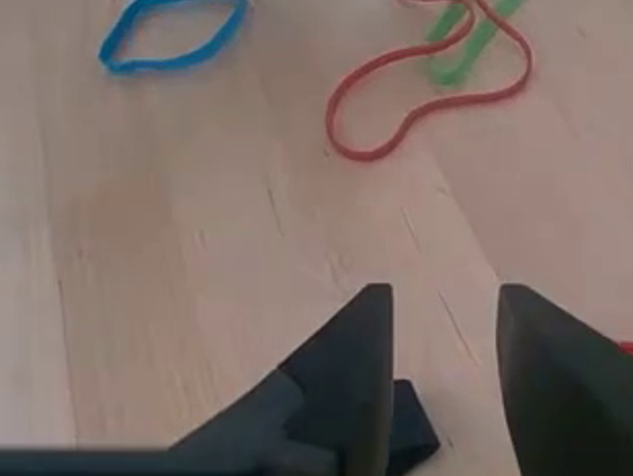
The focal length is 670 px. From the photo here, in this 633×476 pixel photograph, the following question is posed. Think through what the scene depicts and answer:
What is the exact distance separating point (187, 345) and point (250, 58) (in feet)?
0.410

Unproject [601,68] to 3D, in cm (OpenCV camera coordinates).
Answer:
(10.4, -6.1, 23.0)

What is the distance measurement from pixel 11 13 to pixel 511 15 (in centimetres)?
24.6

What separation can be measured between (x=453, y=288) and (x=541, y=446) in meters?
0.124

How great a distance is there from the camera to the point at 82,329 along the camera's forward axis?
0.785ft

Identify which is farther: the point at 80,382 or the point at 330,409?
the point at 80,382

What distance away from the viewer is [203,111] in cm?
27.4

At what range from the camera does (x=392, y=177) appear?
0.765 ft

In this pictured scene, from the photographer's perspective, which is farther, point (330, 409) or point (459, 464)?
point (459, 464)

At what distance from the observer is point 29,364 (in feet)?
0.783

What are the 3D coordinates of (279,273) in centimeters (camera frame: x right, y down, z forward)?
(-1.2, 1.2, 22.7)

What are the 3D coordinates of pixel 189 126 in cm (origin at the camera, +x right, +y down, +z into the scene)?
(-5.0, -4.5, 27.3)

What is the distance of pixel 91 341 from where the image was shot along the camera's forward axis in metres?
0.236

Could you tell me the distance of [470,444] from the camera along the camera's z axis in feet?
0.602

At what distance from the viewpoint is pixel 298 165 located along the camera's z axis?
9.74 inches

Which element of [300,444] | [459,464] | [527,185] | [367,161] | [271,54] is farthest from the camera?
[271,54]

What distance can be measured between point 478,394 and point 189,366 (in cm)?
9.2

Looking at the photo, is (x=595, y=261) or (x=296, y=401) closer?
(x=296, y=401)

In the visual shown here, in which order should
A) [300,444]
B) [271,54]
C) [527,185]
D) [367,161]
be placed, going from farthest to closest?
[271,54]
[367,161]
[527,185]
[300,444]

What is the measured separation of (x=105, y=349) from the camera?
0.233 m

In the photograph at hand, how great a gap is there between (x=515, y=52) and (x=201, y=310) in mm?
149

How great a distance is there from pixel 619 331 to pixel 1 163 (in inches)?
9.86

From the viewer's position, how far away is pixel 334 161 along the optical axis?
24.4 centimetres
